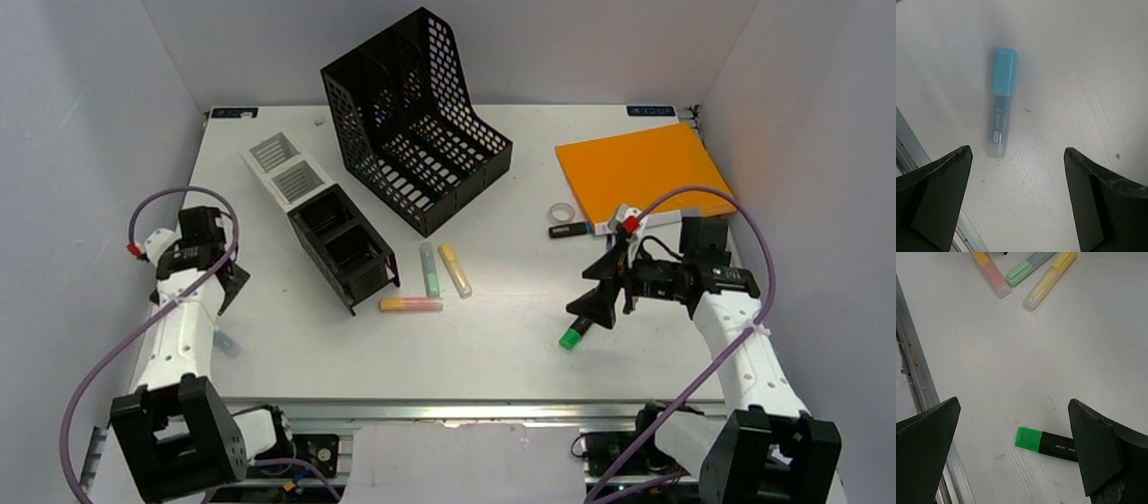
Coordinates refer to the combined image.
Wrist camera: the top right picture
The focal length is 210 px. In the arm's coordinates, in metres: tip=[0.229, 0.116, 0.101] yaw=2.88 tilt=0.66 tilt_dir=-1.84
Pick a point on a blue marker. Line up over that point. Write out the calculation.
Blue marker: pixel (1000, 105)
Going straight down, the gripper lands at: (1019, 124)
Offset right in the picture ≈ -0.020 m
Offset up in the picture ≈ 0.025 m
Picture right, in the arm's axes = (cos(yaw), sin(yaw)) = (cos(2.88), sin(2.88)) = (-0.966, 0.259)
Picture up, in the arm's axes = (-sin(yaw), cos(yaw)) = (-0.259, -0.966)
Move = offset right × picture right + offset up × picture up = -0.020 × (-0.966, 0.259) + 0.025 × (-0.259, -0.966) = (0.013, -0.029) m
New position = tip + move = (0.229, 0.116) + (0.013, -0.029) = (0.242, 0.087) m
Length of the move = √(0.013² + (-0.029)²) = 0.032 m
Lined up before moving (within 0.02 m)? 0.032 ≥ 0.02, so no
